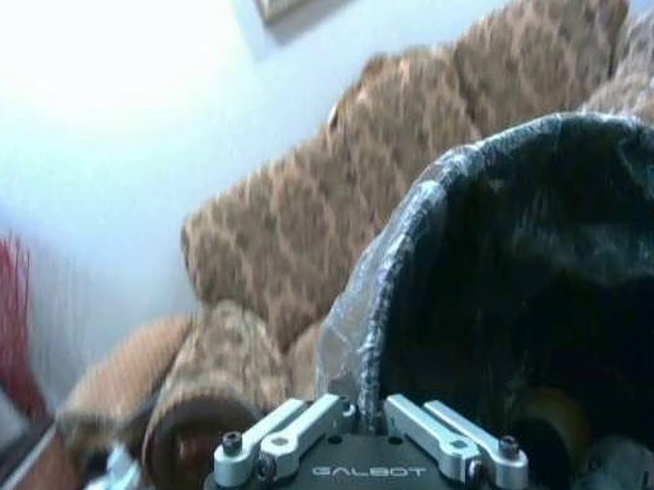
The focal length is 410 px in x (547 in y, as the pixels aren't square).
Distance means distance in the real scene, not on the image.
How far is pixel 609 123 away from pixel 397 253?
149 millimetres

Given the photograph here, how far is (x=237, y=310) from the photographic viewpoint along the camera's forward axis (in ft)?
5.25

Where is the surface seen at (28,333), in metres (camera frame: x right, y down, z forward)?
(-1.354, 0.302, 1.872)

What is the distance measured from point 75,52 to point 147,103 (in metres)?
0.32

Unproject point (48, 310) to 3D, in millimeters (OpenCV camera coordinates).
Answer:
(-1261, 224, 1872)

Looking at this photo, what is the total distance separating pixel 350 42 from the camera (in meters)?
1.91

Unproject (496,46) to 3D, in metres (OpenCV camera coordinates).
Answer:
(0.701, -0.618, 1.692)

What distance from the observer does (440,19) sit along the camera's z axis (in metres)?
1.95

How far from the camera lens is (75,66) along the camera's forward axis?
1.77 metres

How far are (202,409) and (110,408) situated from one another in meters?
0.52

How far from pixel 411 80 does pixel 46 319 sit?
1803mm

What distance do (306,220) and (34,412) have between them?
1.30m

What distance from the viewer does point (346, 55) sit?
6.286 ft

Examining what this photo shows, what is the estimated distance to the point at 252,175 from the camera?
1.69 m

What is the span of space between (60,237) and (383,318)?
2.04 m

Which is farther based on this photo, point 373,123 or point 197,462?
point 373,123

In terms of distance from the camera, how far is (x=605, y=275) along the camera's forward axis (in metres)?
0.27

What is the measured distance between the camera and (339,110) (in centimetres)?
182.0

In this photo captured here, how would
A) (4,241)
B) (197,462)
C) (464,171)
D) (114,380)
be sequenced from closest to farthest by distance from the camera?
(464,171) → (197,462) → (114,380) → (4,241)

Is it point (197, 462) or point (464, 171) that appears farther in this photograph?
point (197, 462)

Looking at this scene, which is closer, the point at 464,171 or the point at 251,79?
the point at 464,171

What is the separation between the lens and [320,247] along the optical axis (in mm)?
1650

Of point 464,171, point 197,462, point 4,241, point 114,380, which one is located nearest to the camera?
point 464,171
